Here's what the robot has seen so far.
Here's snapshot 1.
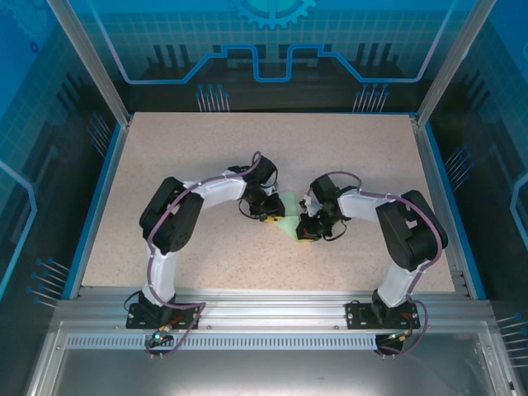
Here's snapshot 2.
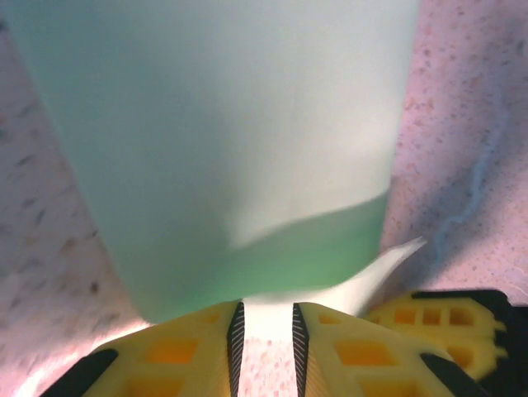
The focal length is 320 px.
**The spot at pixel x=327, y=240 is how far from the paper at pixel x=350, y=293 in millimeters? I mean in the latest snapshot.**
41 millimeters.

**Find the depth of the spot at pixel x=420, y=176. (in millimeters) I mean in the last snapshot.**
131 millimeters.

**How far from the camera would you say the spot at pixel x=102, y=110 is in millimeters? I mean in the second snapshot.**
63 millimeters.

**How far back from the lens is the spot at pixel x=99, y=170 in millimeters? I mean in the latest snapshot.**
68 millimeters.

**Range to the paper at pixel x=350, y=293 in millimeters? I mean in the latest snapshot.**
145 millimeters.

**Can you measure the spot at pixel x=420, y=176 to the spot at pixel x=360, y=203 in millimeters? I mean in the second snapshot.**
33 millimeters.

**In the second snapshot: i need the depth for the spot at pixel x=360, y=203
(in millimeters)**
119 millimeters.

